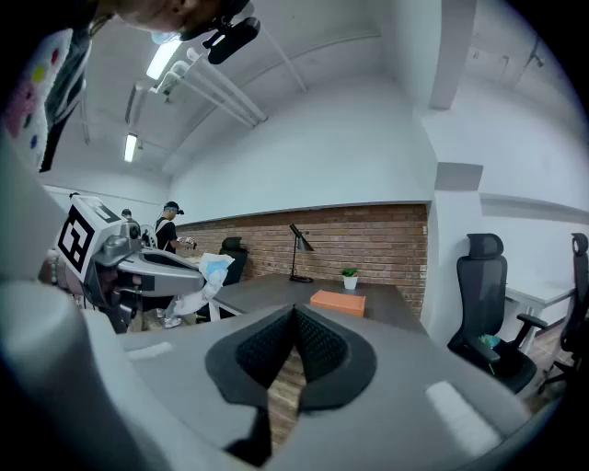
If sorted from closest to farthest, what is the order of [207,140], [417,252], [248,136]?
[417,252] → [248,136] → [207,140]

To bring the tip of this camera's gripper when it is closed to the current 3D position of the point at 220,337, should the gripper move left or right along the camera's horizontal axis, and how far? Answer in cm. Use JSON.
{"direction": "left", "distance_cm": 2.8}

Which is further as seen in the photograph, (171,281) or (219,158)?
(219,158)

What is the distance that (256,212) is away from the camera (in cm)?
159.4

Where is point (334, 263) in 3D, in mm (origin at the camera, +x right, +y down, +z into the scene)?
(393, 268, 1258)

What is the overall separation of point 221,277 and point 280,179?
1.454 m

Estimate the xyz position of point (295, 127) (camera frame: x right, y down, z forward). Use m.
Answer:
(0.041, -1.282, 1.422)

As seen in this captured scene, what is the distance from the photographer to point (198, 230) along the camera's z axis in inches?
100.17

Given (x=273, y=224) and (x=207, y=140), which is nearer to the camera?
(x=273, y=224)

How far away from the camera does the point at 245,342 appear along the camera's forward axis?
54 mm

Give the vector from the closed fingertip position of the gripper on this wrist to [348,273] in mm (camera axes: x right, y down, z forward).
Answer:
(439, 247, 909)

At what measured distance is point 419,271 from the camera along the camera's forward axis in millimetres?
907

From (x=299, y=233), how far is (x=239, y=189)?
3.660 feet

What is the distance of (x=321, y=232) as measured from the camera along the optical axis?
134.1 cm

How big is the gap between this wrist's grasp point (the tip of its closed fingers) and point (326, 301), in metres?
0.608

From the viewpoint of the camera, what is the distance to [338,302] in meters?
0.612

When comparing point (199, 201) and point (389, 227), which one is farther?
point (199, 201)

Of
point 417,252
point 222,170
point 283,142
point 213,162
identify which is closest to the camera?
point 417,252

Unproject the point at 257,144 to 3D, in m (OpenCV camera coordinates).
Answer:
(-0.487, -1.247, 1.707)

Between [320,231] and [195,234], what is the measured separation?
264.6 cm

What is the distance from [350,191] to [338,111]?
0.969 m

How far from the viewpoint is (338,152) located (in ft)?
3.838

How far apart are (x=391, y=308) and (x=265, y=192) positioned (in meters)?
1.542

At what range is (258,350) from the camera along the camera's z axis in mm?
62

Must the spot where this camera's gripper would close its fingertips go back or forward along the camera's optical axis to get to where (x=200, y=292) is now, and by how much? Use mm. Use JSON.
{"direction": "forward", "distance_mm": 45}

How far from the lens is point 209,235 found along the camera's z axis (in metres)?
2.310

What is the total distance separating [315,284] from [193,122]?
354.2 centimetres
